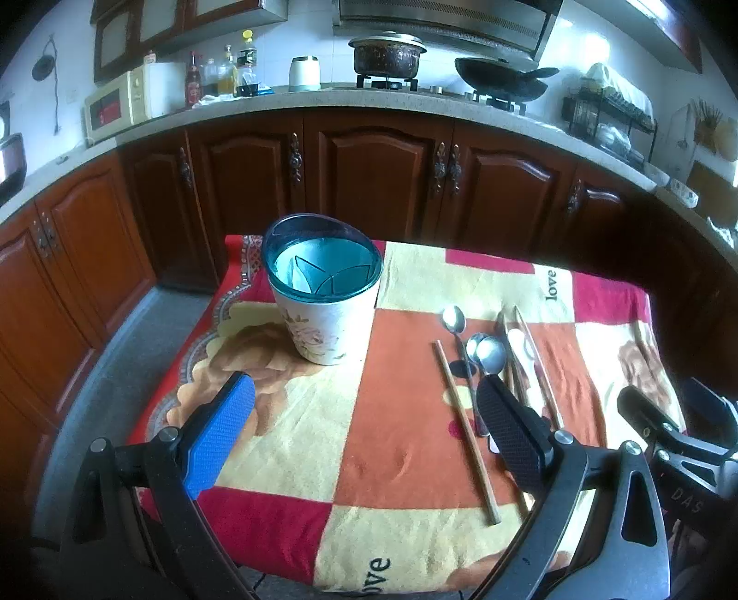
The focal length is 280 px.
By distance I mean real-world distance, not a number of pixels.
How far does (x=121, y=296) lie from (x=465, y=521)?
1.333 m

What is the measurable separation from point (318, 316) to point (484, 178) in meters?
0.677

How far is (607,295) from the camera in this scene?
0.397m

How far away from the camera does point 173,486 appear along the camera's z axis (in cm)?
4.7

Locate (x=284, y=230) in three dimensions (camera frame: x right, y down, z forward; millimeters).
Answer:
(-88, -79, 297)

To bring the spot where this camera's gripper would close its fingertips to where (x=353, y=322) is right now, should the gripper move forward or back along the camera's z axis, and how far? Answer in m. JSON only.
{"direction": "forward", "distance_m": 0.154}

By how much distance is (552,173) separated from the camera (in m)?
0.635

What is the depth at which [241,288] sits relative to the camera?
1.427ft

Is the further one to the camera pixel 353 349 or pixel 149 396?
pixel 149 396

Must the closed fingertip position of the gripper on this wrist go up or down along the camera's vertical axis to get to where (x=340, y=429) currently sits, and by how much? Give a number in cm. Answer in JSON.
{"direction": "down", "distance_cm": 9.6}

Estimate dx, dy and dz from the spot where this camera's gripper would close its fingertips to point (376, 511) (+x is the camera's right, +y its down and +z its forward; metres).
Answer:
(0.011, 0.155, 0.077)

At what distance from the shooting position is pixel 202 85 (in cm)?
75.9

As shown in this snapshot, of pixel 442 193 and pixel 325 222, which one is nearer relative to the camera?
pixel 325 222

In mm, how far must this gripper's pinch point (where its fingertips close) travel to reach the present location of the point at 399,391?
194

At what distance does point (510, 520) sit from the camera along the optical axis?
18.9 centimetres

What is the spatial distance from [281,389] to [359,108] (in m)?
0.673

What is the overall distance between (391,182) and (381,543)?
786 millimetres

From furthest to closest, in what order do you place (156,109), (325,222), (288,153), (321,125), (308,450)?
(156,109)
(288,153)
(321,125)
(325,222)
(308,450)

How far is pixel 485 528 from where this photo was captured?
187 mm

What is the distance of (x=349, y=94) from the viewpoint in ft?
1.871

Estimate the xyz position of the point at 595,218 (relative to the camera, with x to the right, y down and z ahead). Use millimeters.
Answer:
(767, -280, 682)

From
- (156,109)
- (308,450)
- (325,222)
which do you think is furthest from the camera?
(156,109)

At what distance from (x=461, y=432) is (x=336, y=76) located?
133.7 centimetres

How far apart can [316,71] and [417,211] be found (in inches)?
22.57

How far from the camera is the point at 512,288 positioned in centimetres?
41.2

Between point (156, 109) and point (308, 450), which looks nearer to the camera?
point (308, 450)

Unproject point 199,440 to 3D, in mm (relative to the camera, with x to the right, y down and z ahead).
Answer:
(-49, 41, 67)
